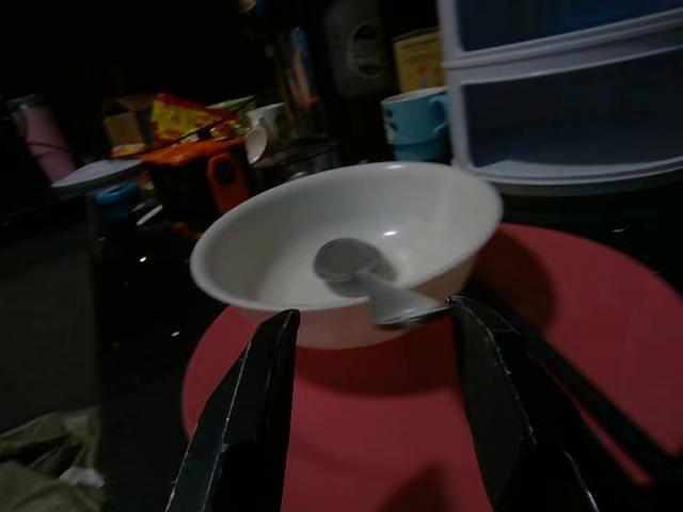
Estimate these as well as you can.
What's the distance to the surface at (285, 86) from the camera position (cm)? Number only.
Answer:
60.2
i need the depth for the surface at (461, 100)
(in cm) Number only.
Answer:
38.5
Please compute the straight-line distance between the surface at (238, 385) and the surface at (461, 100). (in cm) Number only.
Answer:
36.8
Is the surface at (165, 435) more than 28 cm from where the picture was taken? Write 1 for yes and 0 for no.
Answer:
0
